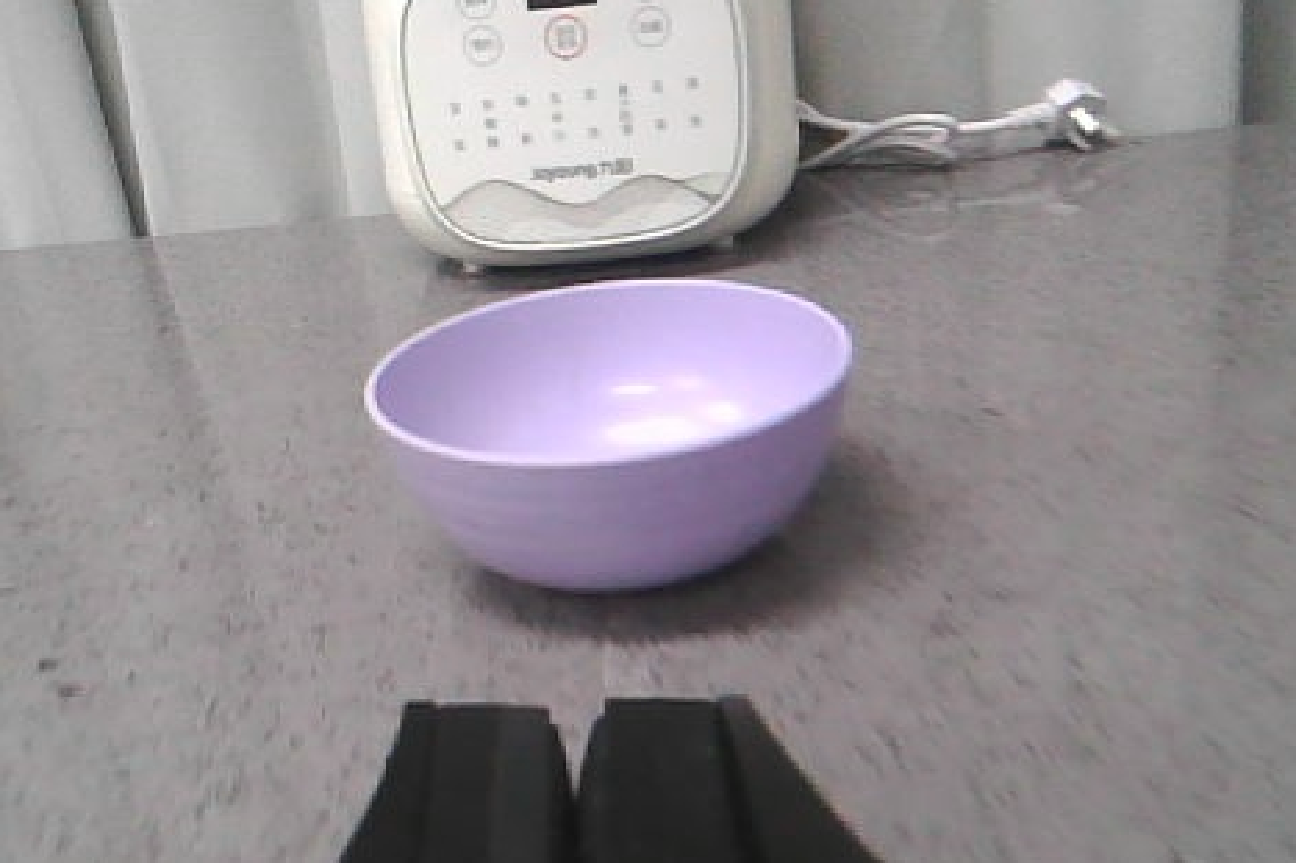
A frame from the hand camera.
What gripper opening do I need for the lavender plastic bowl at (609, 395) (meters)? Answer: Around 0.112 meters across.
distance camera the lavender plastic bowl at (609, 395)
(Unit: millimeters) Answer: It's roughly 433 millimeters from the lens.
